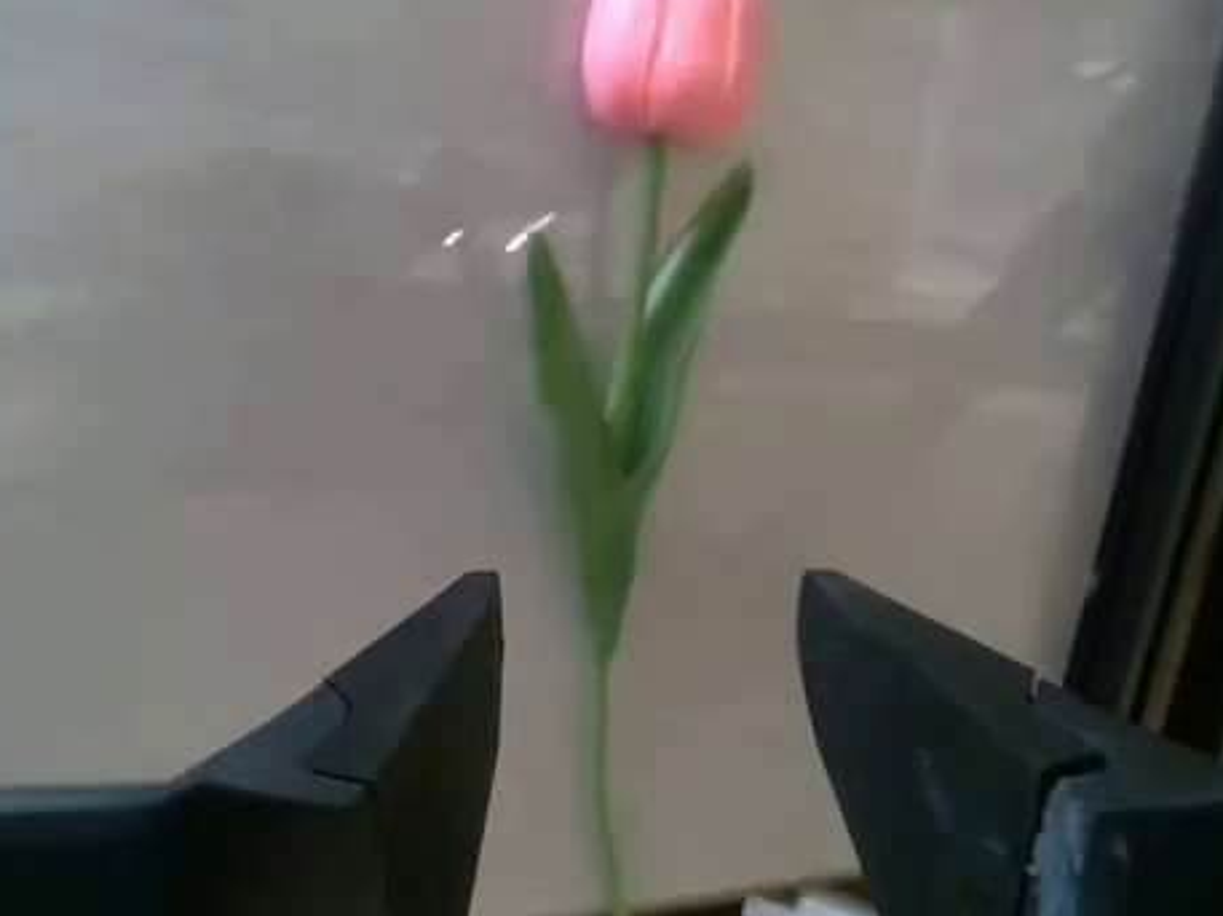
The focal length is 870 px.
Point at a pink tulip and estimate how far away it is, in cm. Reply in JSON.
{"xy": [673, 25], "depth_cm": 16.0}
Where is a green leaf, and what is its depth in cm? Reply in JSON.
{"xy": [590, 475], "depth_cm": 19.7}
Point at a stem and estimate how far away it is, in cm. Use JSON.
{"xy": [603, 660], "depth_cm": 21.7}
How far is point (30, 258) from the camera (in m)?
0.157
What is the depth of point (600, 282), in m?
0.191
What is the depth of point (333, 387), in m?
0.180
